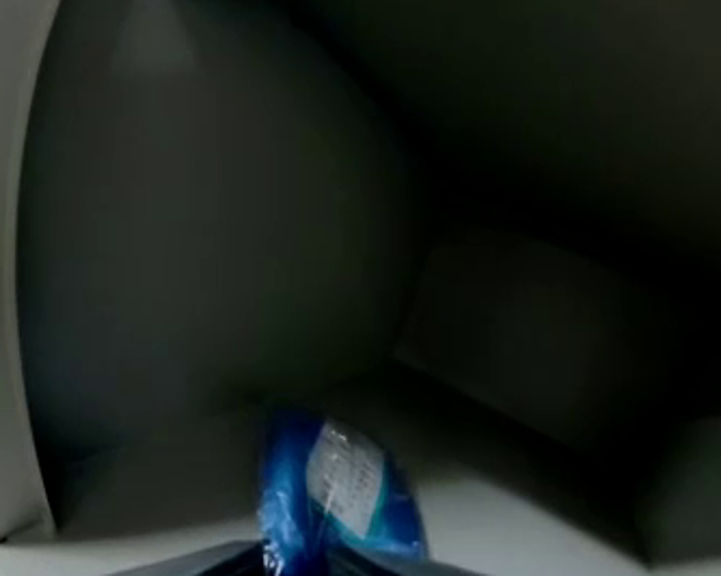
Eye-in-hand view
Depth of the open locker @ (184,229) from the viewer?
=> 0.120m
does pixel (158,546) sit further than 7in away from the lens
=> no
